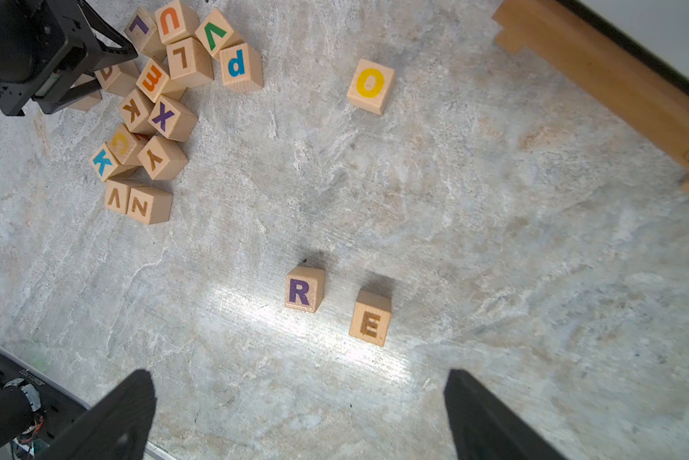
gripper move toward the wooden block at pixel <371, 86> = 0.050 metres to the right, then 0.062 metres up, then 0.195 metres forward
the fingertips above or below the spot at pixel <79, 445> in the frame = above
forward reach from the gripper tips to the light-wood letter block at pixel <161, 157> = 0.230 metres
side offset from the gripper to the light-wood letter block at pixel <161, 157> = 0.144 metres to the left
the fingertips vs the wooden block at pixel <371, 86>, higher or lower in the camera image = lower
